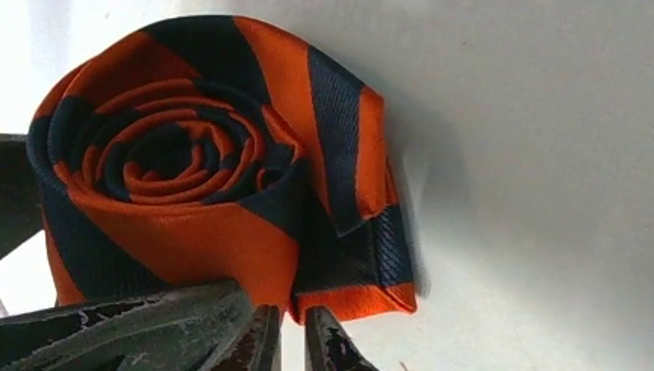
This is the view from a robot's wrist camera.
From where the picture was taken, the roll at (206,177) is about 15.7 cm away.
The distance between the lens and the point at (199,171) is 16.0 cm.
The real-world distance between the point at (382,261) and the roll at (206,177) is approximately 4.7 cm.
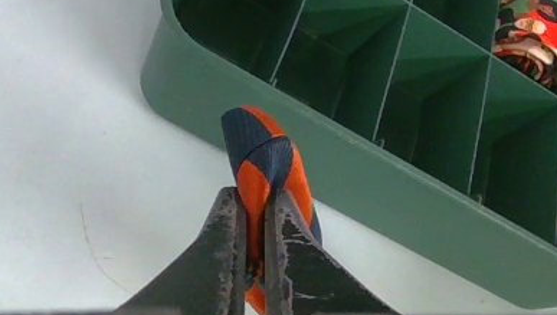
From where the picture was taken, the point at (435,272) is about 37.8 cm away.
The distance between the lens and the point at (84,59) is 33.2 cm.
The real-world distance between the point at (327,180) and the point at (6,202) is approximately 15.9 cm.
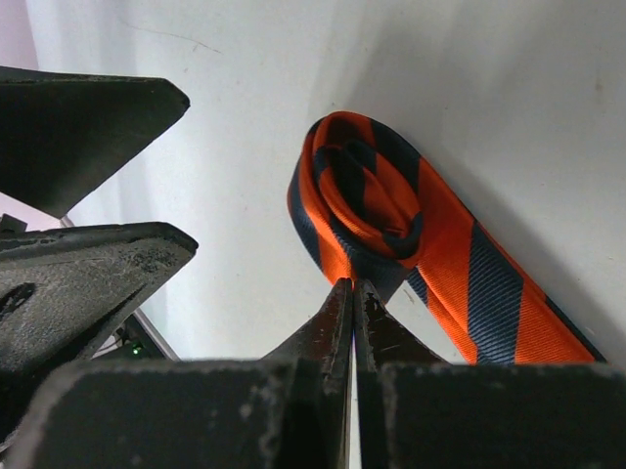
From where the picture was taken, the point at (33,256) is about 10.0 cm away.
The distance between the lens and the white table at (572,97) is 11.4 cm.
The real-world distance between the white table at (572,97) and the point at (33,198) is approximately 19.5 cm.
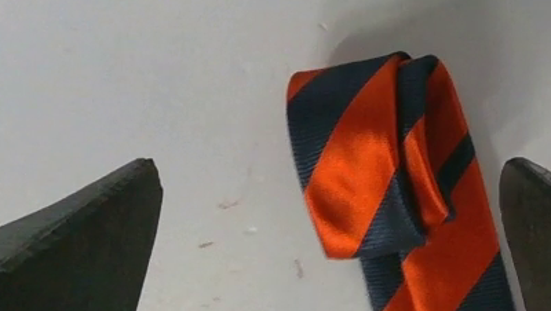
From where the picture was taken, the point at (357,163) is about 17.9 cm away.
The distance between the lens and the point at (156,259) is 24.4 cm.
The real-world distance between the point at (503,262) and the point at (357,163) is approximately 6.5 cm.
